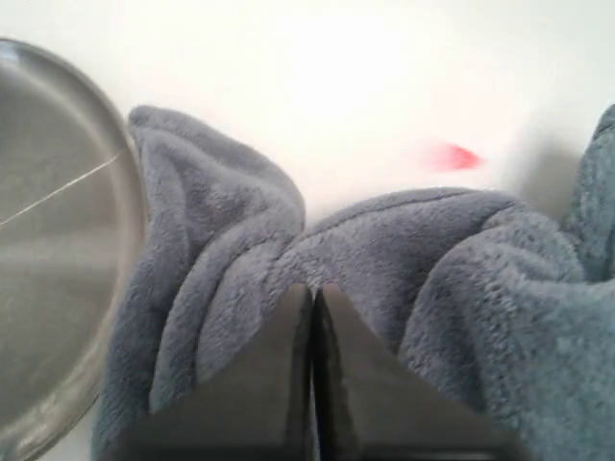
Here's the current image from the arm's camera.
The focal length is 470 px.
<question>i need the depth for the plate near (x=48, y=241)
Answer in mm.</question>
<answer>280 mm</answer>
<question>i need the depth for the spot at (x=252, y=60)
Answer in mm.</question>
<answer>287 mm</answer>
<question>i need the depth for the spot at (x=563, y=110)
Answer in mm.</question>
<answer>263 mm</answer>
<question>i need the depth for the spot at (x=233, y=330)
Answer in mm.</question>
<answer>200 mm</answer>
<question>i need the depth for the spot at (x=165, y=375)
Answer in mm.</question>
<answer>209 mm</answer>
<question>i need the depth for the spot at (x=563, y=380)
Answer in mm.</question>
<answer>135 mm</answer>
